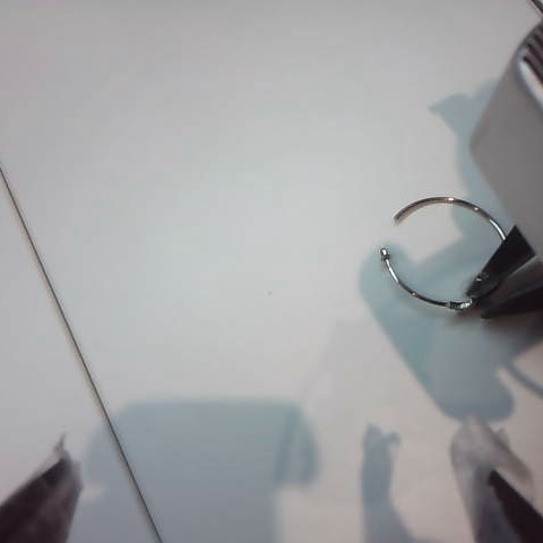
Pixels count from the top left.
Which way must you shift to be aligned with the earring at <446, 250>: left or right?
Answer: Right, that's it.
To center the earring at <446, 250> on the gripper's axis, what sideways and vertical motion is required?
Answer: Move 6 cm right and 2 cm down.
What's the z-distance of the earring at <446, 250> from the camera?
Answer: I'd say 23 cm.
